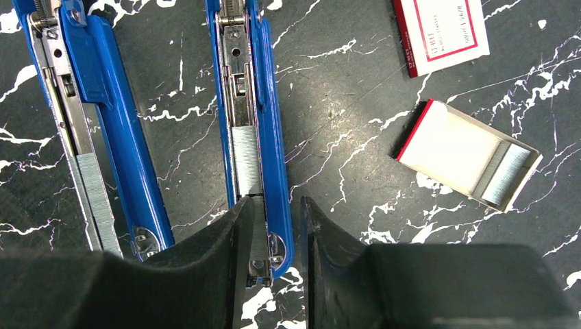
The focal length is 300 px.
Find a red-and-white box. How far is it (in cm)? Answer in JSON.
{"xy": [442, 29], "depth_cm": 15.3}
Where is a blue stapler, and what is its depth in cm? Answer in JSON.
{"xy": [69, 37], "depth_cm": 13.9}
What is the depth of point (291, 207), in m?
0.183
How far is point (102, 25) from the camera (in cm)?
15.8
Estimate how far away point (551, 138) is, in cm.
17.3
